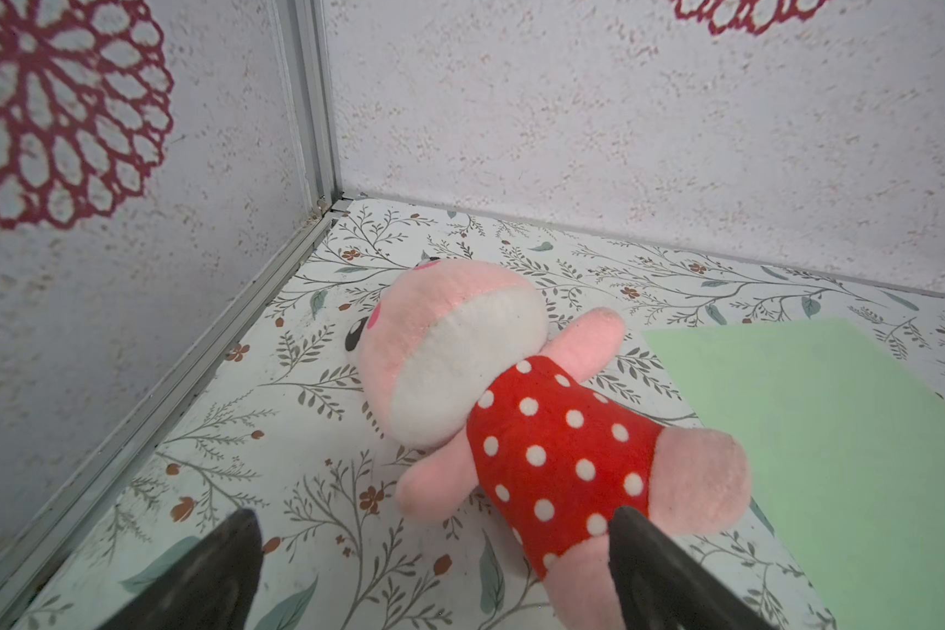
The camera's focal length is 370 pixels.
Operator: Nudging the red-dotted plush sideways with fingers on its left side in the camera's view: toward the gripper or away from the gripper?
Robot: away from the gripper
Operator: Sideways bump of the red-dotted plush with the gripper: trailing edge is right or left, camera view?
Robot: left
